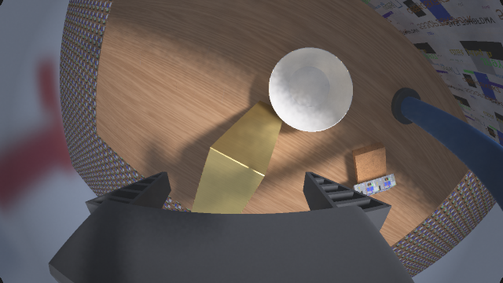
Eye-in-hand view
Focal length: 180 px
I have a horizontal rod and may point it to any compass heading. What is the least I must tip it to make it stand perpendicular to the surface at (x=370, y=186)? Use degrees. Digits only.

40

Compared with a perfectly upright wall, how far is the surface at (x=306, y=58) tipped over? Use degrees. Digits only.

31

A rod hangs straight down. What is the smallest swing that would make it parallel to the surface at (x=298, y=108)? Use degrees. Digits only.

35

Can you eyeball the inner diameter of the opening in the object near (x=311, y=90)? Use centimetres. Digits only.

16.1

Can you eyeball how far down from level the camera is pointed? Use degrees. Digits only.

61

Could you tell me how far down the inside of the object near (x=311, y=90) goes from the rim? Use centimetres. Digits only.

6.8

